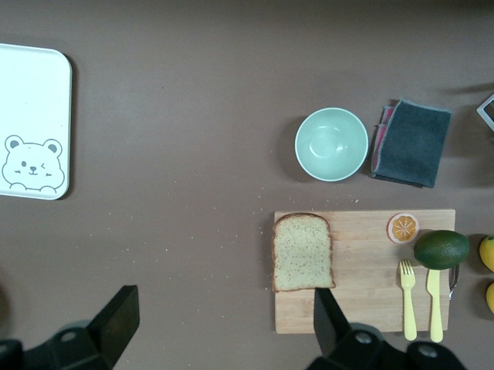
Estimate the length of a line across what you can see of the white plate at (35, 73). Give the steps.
True span ≈ 26.9 cm
Edge pixels: (35, 48), (35, 197)
Span in the image = 197 − 48 = 149 px
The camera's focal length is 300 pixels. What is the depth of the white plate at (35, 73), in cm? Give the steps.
Distance = focal length × true span ÷ span in the image = 300 × 26.9 ÷ 149 = 54.2 cm
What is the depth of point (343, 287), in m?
0.557
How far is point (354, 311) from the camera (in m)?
0.563
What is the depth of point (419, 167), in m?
0.523
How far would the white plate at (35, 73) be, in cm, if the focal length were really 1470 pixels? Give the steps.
Distance = focal length × true span ÷ span in the image = 1470 × 26.9 ÷ 149 = 265.4 cm
